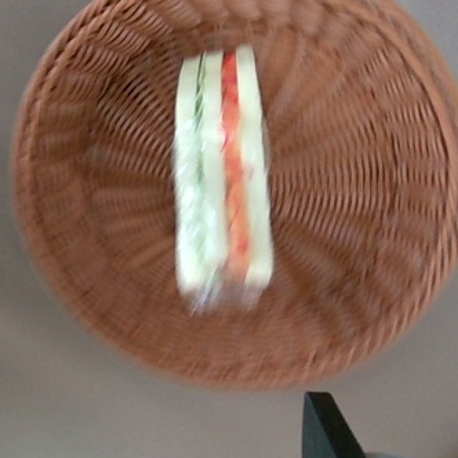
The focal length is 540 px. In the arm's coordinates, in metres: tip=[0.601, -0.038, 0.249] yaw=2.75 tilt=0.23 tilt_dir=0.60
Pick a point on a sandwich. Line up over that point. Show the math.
Sandwich: pixel (222, 177)
Where the gripper would land: (197, 241)
Offset right in the picture ≈ 0.012 m
Offset up in the picture ≈ 0.030 m
Picture right, in the arm's axes = (cos(yaw), sin(yaw)) = (cos(2.75), sin(2.75)) = (-0.924, 0.382)
Picture up, in the arm's axes = (-sin(yaw), cos(yaw)) = (-0.382, -0.924)
Move = offset right * picture right + offset up * picture up = 0.012 * (-0.924, 0.382) + 0.030 * (-0.382, -0.924) = (-0.023, -0.023) m
Target = tip + move = (0.601, -0.038) + (-0.023, -0.023) = (0.578, -0.061) m
Distance to move = sqrt((-0.023)^2 + (-0.023)^2) = 0.033 m
Already lined up (within 0.02 m)? 0.033 >= 0.02, so no
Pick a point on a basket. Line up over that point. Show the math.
Basket: pixel (366, 69)
Where the gripper would land: (197, 241)
Offset right in the picture ≈ 0.095 m
Offset up in the picture ≈ 0.081 m
Picture right, in the arm's axes = (cos(yaw), sin(yaw)) = (cos(2.75), sin(2.75)) = (-0.924, 0.382)
Picture up, in the arm's axes = (-sin(yaw), cos(yaw)) = (-0.382, -0.924)
Move = offset right * picture right + offset up * picture up = 0.095 * (-0.924, 0.382) + 0.081 * (-0.382, -0.924) = (-0.119, -0.039) m
Target = tip + move = (0.601, -0.038) + (-0.119, -0.039) = (0.482, -0.077) m
Distance to move = sqrt((-0.119)^2 + (-0.039)^2) = 0.125 m
Already lined up (within 0.02 m)? 0.125 >= 0.02, so no
